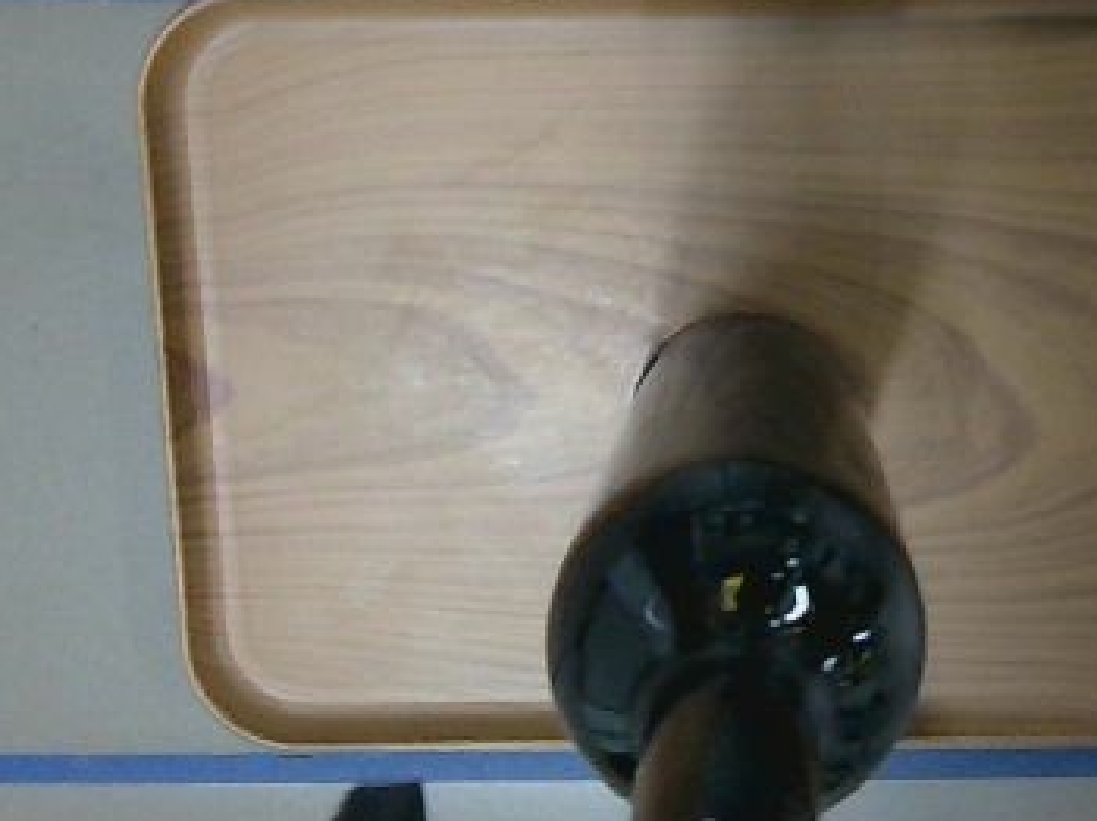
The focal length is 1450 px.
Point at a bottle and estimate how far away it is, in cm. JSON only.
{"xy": [734, 643], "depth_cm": 24.9}
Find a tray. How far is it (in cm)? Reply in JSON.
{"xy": [437, 208], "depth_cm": 41.3}
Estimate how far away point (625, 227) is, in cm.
41.4
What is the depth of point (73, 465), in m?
0.43
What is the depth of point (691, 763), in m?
0.22
